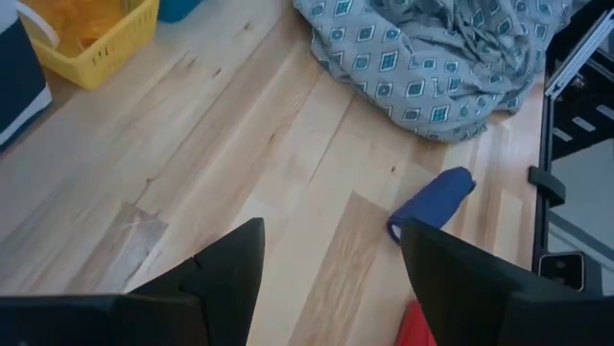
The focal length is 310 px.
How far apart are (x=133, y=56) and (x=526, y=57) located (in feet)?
1.500

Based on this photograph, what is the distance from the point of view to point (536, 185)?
40.8cm

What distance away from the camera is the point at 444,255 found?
0.258 feet

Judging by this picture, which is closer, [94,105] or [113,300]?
[113,300]

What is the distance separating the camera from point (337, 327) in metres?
0.269

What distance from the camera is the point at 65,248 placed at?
22.9cm

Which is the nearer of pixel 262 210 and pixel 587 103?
pixel 262 210

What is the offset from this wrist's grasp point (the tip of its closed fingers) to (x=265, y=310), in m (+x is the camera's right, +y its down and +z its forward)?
(-0.046, 0.092, 0.147)

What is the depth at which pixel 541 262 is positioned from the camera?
0.345m

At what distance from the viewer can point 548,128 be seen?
468 mm

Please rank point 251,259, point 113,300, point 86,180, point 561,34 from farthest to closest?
point 561,34 → point 86,180 → point 251,259 → point 113,300

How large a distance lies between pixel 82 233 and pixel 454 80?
1.300ft

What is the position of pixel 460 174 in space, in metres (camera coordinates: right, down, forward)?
(0.160, -0.002, 0.329)

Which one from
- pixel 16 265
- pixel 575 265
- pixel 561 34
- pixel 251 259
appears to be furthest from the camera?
pixel 561 34

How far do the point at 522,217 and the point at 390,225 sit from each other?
7.83 inches

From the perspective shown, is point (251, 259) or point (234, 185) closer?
point (251, 259)

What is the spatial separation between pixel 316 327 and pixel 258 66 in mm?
270

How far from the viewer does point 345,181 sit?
12.78 inches

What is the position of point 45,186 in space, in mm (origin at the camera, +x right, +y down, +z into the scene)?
(-205, 8, 239)

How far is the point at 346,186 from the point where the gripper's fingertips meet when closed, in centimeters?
21.5

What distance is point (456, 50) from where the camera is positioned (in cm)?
39.6

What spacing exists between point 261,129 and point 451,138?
8.88 inches

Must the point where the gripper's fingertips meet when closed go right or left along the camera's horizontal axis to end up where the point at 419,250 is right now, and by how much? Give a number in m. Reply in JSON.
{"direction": "right", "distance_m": 0.023}

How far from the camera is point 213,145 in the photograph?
0.295 meters

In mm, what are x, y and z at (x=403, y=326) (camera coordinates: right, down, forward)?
(85, 134, 277)

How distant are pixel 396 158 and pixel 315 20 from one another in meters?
0.179

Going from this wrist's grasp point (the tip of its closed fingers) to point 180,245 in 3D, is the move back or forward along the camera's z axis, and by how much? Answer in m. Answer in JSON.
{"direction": "forward", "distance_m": 0.145}
